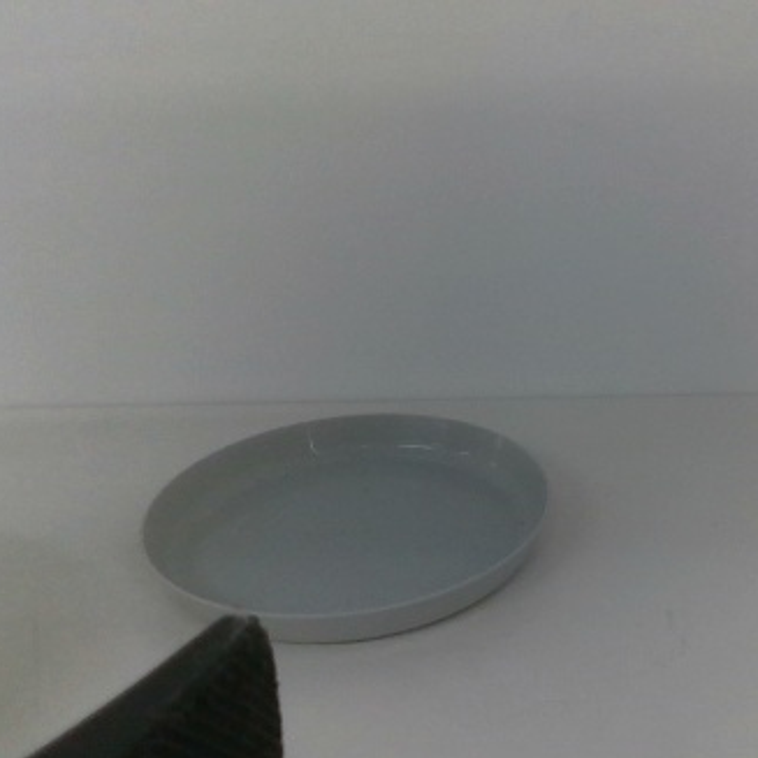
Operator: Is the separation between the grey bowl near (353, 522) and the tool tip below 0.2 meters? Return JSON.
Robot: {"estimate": false}
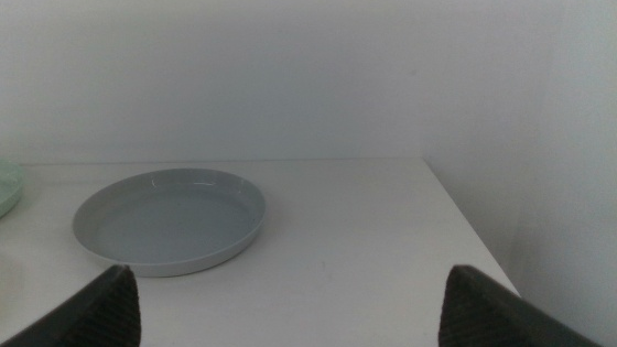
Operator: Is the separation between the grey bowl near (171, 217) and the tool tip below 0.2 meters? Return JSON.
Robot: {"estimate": false}
